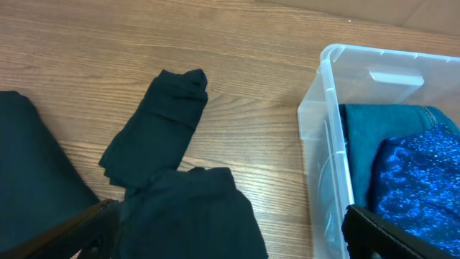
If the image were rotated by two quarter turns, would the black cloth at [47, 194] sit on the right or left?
right

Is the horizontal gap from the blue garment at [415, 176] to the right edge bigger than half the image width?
no

